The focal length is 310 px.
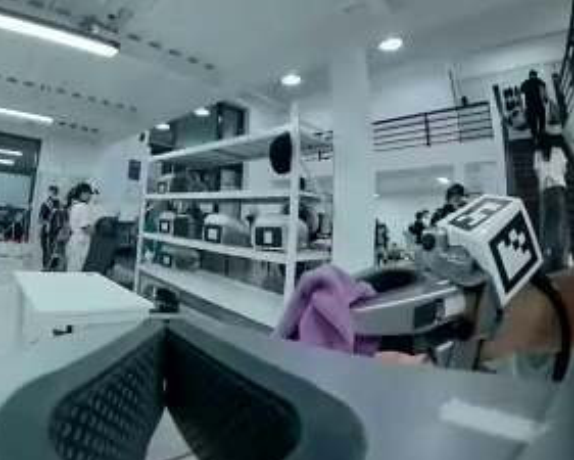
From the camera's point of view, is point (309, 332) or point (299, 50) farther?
point (299, 50)

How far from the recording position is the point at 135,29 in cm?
222.9

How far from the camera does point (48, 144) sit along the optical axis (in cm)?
419.6

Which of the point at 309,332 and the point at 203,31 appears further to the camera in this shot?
the point at 203,31

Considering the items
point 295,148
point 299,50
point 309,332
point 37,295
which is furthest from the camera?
point 299,50

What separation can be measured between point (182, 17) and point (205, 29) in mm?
284

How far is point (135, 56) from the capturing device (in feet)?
7.931

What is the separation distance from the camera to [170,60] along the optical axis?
2.757 metres

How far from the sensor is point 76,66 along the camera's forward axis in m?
2.716

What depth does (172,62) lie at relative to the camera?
278.5 centimetres

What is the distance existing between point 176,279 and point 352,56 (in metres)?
2.578

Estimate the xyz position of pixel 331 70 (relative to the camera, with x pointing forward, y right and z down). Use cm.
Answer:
(245.9, 43.8, -127.0)

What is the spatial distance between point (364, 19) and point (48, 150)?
5.258 meters

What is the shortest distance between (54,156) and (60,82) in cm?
183.7

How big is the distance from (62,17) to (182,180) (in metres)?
2.009

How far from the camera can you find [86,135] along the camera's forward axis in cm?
474.5

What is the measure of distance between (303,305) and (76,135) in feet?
19.738

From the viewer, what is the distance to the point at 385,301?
0.902 ft

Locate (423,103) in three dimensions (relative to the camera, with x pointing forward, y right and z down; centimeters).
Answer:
(769.3, 357.5, -293.6)

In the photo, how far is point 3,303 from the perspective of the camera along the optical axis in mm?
2556

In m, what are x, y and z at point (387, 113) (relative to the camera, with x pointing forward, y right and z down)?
(8.030, 2.696, -2.838)

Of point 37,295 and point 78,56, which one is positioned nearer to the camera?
point 37,295

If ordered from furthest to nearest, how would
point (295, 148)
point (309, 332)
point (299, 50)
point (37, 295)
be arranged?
point (299, 50)
point (295, 148)
point (37, 295)
point (309, 332)
